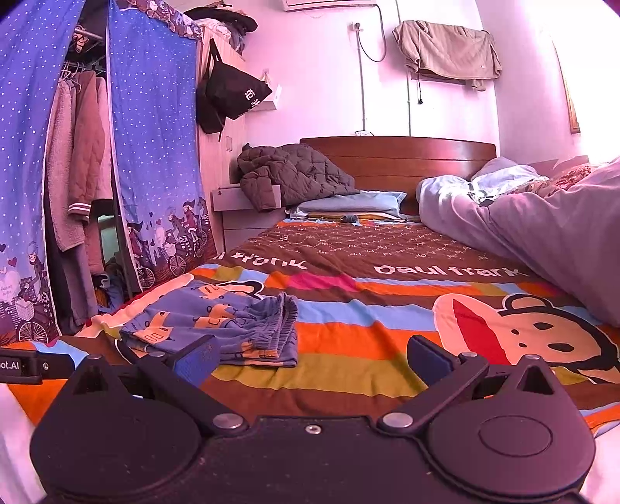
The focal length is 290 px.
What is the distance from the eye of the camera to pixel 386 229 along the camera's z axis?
129.7 cm

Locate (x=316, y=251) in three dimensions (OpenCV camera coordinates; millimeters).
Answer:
(8, -43, 874)

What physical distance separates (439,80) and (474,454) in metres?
2.36

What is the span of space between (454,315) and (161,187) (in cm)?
114.1

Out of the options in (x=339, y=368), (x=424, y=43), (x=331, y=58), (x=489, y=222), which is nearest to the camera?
(x=339, y=368)

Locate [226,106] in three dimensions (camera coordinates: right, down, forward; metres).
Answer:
(-0.476, -0.868, 1.354)

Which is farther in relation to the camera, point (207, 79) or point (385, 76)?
point (385, 76)

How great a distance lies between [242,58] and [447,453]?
8.358 ft

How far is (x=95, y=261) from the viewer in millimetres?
861

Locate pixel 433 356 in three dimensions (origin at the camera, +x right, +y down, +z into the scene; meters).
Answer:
(0.046, 0.035, 0.102)

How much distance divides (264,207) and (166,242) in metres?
0.59

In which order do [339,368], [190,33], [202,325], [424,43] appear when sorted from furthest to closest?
1. [424,43]
2. [190,33]
3. [202,325]
4. [339,368]

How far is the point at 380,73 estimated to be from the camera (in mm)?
1782

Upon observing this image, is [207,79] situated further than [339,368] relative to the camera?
Yes

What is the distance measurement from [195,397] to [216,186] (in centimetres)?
178.3

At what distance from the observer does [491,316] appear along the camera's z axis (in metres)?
0.42

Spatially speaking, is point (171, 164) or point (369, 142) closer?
point (171, 164)

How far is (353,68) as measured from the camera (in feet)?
5.91

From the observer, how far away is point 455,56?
4.946 feet

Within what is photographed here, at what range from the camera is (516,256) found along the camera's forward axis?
665mm

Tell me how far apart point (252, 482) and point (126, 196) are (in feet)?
3.57

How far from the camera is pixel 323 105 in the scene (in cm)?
192.9

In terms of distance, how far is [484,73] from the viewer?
1.50m
